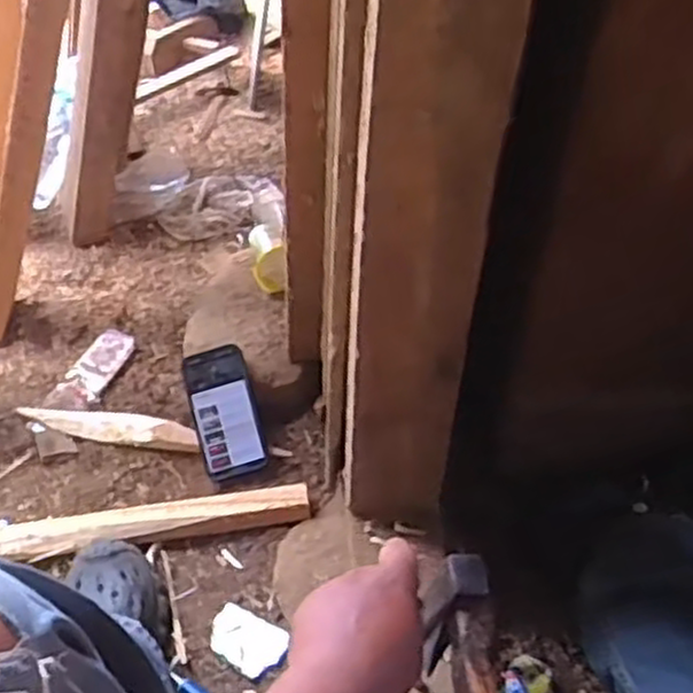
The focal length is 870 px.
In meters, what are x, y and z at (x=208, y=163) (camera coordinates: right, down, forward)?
(-0.243, -0.311, 1.498)

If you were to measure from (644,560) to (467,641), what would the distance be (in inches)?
10.72

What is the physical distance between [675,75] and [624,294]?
0.736 ft

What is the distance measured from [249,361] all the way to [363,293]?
1.385 feet

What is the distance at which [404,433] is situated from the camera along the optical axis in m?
0.804

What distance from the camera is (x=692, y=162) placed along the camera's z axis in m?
0.788

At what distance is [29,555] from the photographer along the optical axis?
95.4cm

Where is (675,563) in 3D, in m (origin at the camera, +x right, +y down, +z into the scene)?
(0.292, 0.199, 0.820)

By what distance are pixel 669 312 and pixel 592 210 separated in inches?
5.26

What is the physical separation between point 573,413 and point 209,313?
0.490 meters

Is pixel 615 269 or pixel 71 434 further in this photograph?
pixel 71 434

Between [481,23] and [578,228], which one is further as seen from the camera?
[578,228]

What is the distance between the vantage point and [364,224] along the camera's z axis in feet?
2.173

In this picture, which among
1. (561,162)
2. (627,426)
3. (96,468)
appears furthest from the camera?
(96,468)

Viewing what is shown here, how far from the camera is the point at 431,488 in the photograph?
85.7cm

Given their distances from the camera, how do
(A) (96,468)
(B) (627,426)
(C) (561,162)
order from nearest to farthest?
(C) (561,162) → (B) (627,426) → (A) (96,468)

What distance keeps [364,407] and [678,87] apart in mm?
357

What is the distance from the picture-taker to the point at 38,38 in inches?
37.93

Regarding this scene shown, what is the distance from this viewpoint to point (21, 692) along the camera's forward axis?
1.322 ft

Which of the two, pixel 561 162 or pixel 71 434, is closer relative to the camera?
pixel 561 162

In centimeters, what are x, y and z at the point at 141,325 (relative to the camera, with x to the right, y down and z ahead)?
(-29.8, -2.9, 122.6)

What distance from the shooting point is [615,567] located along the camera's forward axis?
83.4cm

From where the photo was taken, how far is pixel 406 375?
759 mm
